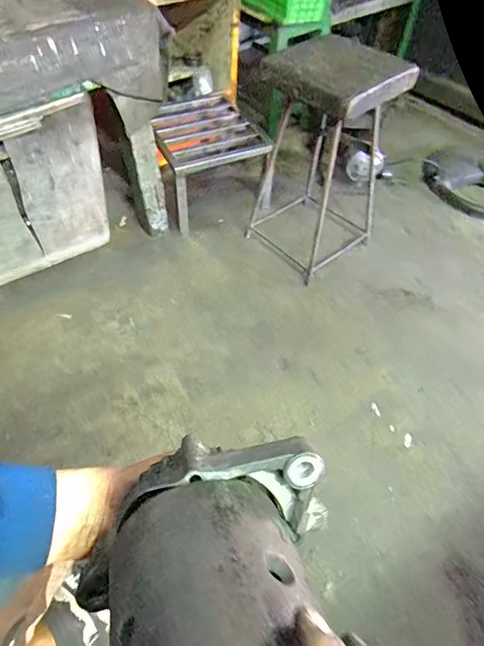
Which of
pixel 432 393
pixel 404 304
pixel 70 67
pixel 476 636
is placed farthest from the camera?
pixel 404 304

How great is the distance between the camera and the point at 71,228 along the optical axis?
1.083 metres

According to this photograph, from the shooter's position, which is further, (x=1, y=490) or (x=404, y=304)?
(x=404, y=304)

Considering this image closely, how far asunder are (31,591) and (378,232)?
1173 mm

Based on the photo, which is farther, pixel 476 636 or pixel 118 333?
pixel 118 333

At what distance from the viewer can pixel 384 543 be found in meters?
0.770

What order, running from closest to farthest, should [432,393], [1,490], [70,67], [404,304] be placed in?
[1,490] → [70,67] → [432,393] → [404,304]

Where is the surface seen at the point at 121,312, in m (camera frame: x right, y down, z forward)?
(-0.303, -0.027, 1.074)

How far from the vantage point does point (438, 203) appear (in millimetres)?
1388

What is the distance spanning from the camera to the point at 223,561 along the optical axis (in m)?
0.207

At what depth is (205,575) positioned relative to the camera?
0.201 metres

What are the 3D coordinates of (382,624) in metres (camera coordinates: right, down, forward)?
(0.231, 0.495, 0.699)

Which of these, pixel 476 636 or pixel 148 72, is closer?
pixel 476 636

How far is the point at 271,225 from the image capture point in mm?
1364

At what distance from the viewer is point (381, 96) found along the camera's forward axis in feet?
2.934

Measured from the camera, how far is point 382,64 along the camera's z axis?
838mm

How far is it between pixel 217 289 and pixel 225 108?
0.604m

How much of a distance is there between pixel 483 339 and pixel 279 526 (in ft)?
3.371

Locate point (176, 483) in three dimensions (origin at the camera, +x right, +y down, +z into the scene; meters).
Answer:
(-0.039, 0.096, 0.256)

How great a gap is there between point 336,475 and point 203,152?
91.7 centimetres

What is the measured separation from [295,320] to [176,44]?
41.89 inches

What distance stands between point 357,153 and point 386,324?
1.742ft

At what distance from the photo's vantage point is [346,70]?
34.33 inches
